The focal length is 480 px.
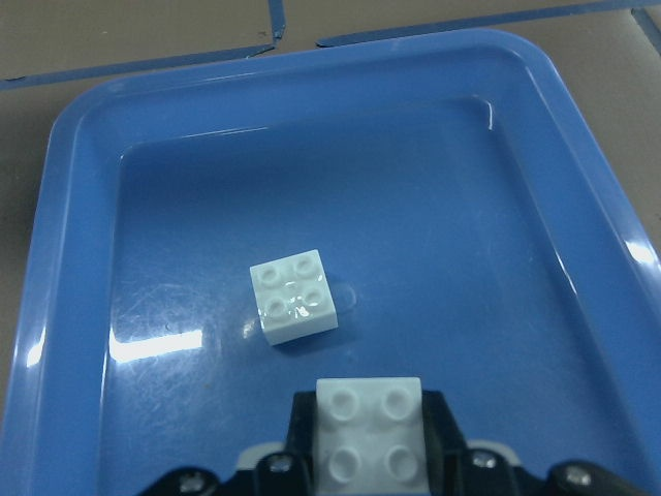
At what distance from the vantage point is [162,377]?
212mm

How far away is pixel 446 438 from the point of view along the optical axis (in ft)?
0.413

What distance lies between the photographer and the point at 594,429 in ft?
0.636

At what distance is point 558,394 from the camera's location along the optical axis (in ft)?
0.660

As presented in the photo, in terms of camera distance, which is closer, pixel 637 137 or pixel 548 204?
pixel 548 204

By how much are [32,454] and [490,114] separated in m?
0.273

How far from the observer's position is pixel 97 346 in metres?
0.218

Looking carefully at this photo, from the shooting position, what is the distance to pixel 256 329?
8.70 inches

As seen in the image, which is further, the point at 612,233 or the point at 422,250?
the point at 422,250

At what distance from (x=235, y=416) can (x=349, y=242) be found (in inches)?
3.82

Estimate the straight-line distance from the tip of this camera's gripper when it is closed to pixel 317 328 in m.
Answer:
0.060

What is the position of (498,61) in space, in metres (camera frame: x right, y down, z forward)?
(0.092, -0.104, 0.267)

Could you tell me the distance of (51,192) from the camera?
9.00 inches

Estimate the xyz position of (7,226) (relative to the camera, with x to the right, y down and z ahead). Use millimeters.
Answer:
(-175, -11, 257)

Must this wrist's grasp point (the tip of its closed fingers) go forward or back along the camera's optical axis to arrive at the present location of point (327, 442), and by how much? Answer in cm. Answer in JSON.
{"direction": "back", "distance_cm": 2.0}

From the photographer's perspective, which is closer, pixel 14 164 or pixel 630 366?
pixel 630 366

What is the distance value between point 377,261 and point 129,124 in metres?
0.159

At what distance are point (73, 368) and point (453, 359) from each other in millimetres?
162

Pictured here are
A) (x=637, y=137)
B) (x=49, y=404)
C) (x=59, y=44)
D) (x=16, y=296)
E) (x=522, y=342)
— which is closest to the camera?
(x=49, y=404)

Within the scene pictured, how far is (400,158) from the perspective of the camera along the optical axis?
266 mm

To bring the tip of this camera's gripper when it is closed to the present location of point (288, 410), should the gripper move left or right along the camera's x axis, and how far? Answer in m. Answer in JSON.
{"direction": "left", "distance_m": 0.030}

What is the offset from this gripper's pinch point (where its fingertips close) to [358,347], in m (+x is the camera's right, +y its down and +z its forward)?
(0.000, -0.013, 0.054)

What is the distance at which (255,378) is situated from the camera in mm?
210

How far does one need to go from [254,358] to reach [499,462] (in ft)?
0.414

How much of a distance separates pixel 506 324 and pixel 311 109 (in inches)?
6.28

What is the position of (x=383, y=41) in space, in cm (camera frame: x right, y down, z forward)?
(2.9, -11.5, 26.9)

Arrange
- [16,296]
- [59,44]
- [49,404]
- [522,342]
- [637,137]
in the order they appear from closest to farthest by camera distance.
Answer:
[49,404] < [522,342] < [16,296] < [637,137] < [59,44]
